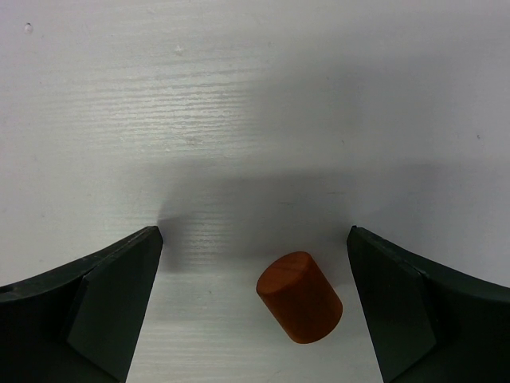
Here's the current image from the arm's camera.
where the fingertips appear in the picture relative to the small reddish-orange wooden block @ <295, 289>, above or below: above
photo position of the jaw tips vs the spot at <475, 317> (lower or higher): higher
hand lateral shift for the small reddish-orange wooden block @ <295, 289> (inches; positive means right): 0.7
